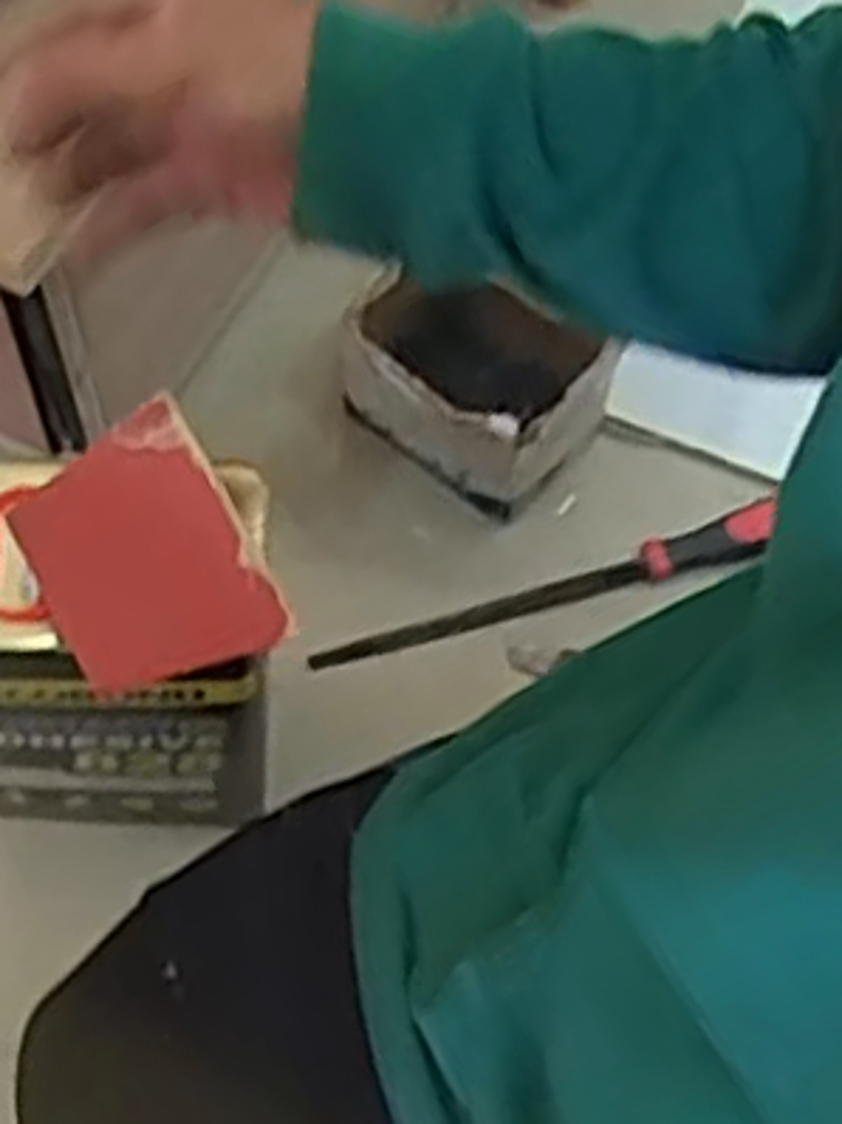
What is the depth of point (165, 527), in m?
0.634
